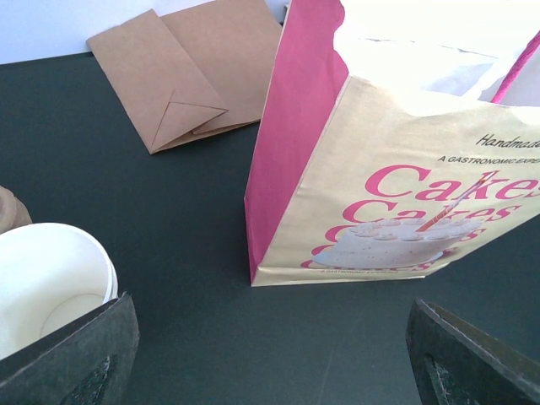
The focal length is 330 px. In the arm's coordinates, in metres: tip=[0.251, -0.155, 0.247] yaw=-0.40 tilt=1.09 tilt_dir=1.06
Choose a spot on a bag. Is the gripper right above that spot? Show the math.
Bag: at (360, 159)
Going straight down, the gripper lands at: (221, 401)
Gap right in the picture ≈ 0.046 m
Gap up in the picture ≈ 0.084 m
Picture right, in the arm's axes = (cos(yaw), sin(yaw)) = (cos(-0.40), sin(-0.40)) = (0.921, -0.389)
Picture up, in the arm's axes = (-sin(yaw), cos(yaw)) = (0.389, 0.921)
Move = gap right * picture right + gap up * picture up = 0.046 * (0.921, -0.389) + 0.084 * (0.389, 0.921) = (0.075, 0.059) m
Goal = tip + move = (0.251, -0.155) + (0.075, 0.059) = (0.326, -0.096) m
Distance to move = sqrt(0.075^2 + 0.059^2) = 0.095 m
Lined up (within 0.02 m)? 0.095 >= 0.02, so no
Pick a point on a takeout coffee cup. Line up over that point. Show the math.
Takeout coffee cup: at (56, 270)
Going straight down, the gripper lands at: (221, 401)
Gap right in the picture ≈ -0.136 m
Gap up in the picture ≈ 0.075 m
Picture right, in the arm's axes = (cos(yaw), sin(yaw)) = (cos(-0.40), sin(-0.40)) = (0.921, -0.389)
Picture up, in the arm's axes = (-sin(yaw), cos(yaw)) = (0.389, 0.921)
Move = gap right * picture right + gap up * picture up = -0.136 * (0.921, -0.389) + 0.075 * (0.389, 0.921) = (-0.096, 0.122) m
Goal = tip + move = (0.251, -0.155) + (-0.096, 0.122) = (0.155, -0.033) m
Distance to move = sqrt((-0.096)^2 + 0.122^2) = 0.155 m
Lined up before the move (within 0.02 m)? 0.155 >= 0.02, so no
